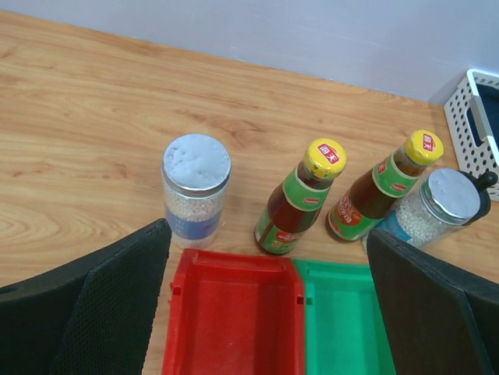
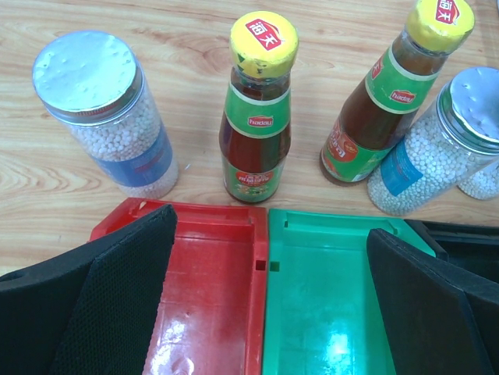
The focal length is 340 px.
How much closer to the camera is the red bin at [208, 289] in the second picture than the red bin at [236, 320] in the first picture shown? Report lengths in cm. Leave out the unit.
7.2
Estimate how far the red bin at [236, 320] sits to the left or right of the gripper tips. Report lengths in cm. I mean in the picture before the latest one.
left 3.9
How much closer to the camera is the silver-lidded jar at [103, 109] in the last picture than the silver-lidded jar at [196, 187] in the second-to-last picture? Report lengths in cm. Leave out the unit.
8.5
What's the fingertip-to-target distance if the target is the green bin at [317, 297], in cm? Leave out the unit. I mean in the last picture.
17.4
